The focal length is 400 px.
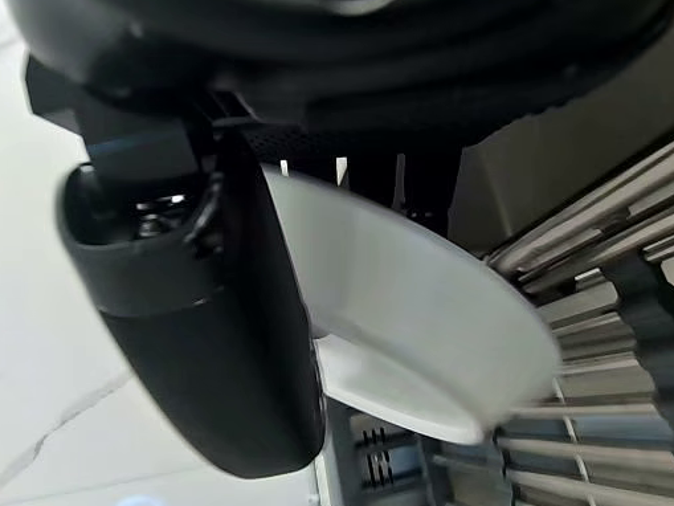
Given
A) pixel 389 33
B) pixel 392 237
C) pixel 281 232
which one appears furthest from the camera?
pixel 392 237

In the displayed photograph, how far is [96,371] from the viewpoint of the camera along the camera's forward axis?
0.41m

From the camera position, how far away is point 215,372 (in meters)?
0.07

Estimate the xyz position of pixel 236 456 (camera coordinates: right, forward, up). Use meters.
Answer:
(-0.022, 0.081, -0.043)

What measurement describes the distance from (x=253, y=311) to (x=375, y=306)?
0.157 ft

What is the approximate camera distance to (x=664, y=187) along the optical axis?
0.14 m

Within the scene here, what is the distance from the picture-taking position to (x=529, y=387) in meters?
0.12

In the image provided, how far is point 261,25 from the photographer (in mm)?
44

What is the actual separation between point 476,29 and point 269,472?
0.09 m

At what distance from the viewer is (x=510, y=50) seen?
4.7 centimetres

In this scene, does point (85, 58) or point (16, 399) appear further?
point (16, 399)

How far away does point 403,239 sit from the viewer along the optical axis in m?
0.10

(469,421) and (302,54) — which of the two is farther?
(469,421)

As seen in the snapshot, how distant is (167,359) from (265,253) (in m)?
0.02

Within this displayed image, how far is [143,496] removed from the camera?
0.38m

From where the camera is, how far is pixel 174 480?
1.277ft

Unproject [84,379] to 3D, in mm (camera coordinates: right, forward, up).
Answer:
(-274, 410, -137)

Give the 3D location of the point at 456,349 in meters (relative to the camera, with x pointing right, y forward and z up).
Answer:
(0.033, 0.110, -0.027)

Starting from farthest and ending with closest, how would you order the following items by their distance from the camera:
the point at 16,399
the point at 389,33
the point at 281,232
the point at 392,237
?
the point at 16,399
the point at 392,237
the point at 281,232
the point at 389,33

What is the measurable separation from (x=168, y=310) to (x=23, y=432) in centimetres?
47.2

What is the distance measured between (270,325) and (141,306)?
2.1cm

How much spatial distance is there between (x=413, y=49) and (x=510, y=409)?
11.7cm

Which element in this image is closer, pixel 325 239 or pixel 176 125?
pixel 176 125
